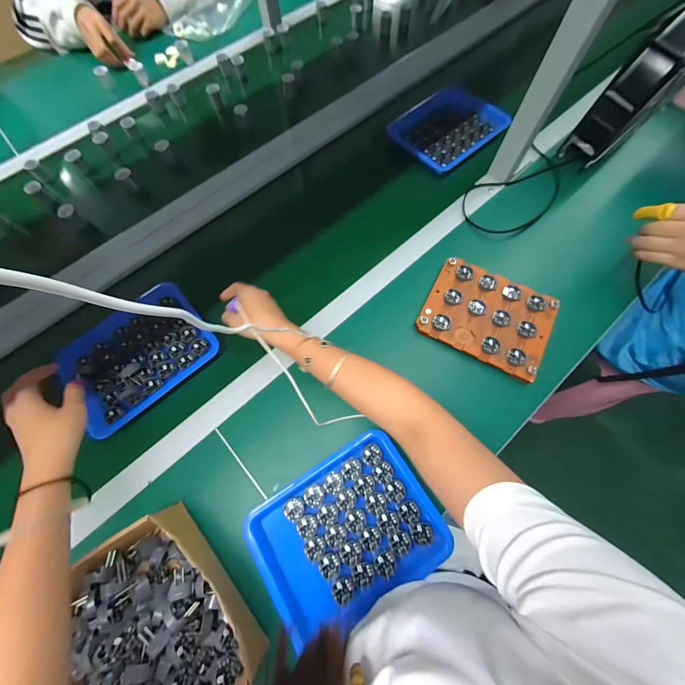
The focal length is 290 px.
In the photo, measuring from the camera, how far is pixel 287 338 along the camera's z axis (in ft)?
1.20

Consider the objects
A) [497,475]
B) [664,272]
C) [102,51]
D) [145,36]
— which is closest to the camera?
[497,475]

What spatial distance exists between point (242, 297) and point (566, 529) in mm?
382

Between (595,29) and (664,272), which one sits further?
(664,272)

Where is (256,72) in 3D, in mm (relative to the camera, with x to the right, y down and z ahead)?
(-226, -709, 767)

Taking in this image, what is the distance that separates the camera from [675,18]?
0.40 m

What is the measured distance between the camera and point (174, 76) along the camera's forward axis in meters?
0.70

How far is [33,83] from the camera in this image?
2.466ft

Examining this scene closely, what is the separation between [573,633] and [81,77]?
1.36 metres

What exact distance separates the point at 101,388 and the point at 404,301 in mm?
500

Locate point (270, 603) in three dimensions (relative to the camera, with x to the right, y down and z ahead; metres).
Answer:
(-0.085, 0.305, 0.341)

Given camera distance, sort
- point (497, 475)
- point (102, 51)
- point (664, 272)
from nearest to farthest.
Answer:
point (497, 475) → point (664, 272) → point (102, 51)

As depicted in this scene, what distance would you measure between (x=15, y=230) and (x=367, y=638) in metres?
0.91

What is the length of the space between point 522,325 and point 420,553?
35.4 centimetres

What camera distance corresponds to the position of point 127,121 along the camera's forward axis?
0.63 metres

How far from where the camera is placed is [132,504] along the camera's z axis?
39.0 centimetres

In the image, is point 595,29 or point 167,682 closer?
point 167,682

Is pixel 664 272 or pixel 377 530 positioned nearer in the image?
pixel 377 530

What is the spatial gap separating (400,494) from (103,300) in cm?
39.7

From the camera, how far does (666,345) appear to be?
590mm

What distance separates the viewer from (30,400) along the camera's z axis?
329mm

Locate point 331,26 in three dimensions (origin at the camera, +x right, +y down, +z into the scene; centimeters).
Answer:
(-3.1, -86.2, 79.7)

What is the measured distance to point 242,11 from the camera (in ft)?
2.49
